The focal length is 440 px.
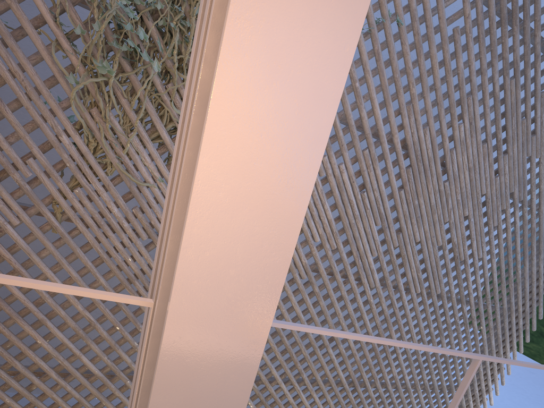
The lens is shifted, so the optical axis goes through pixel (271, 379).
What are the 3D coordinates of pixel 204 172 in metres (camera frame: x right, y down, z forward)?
(-0.08, -0.24, 0.50)

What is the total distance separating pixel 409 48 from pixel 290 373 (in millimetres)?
1815

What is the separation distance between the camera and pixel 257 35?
0.46 metres

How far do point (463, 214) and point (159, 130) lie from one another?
200cm

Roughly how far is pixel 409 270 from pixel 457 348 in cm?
763

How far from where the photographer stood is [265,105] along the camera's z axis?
0.49m

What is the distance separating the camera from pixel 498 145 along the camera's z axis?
2.70 metres

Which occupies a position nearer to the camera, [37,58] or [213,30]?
[213,30]

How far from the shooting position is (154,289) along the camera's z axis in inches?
25.7

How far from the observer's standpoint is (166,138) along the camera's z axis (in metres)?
1.86

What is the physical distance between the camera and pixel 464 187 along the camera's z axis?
8.93 ft

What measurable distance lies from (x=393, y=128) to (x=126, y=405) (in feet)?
6.76

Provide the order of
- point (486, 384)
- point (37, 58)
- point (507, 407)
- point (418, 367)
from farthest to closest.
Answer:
point (507, 407) > point (486, 384) > point (418, 367) > point (37, 58)

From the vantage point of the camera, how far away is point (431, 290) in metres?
3.05

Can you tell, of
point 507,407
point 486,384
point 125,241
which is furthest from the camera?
point 507,407

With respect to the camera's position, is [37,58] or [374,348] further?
[374,348]

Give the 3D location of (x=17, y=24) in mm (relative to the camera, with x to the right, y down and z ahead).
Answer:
(-1473, -2060, 2533)

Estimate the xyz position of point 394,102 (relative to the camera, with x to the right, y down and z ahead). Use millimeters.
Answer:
(981, -2220, 3503)

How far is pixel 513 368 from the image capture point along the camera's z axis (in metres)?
9.54

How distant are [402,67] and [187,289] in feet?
12.5

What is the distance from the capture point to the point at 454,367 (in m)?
3.65

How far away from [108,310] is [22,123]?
1.63 m
